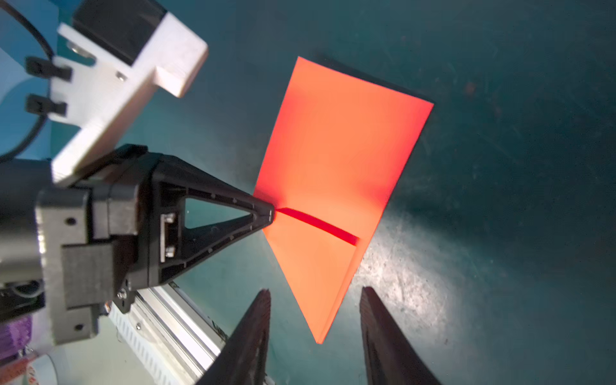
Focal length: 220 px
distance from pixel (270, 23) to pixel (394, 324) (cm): 22.4
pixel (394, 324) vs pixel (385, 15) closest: pixel (394, 324)
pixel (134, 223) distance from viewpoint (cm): 9.6
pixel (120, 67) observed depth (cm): 10.2
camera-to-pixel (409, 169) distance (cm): 15.1
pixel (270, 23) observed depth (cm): 19.4
